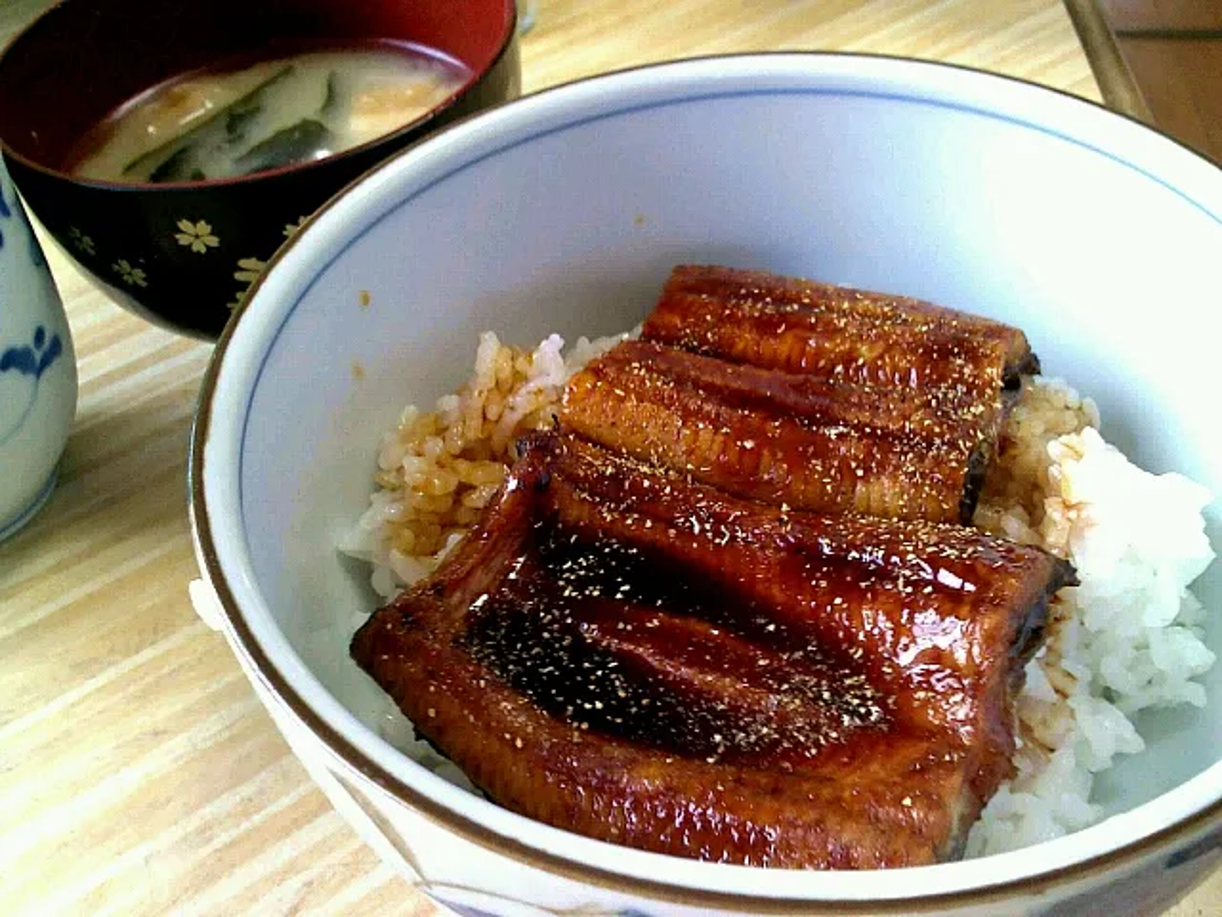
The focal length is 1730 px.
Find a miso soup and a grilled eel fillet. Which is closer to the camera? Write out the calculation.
Miso soup: pixel (264, 113), depth ≈ 35.9 cm
Grilled eel fillet: pixel (718, 663), depth ≈ 24.3 cm
Compare the depths: 24.3 < 35.9
Answer: grilled eel fillet
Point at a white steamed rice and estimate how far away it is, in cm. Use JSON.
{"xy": [1022, 501], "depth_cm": 28.8}
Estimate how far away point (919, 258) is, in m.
0.313
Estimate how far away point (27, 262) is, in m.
0.298
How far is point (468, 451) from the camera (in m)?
0.297
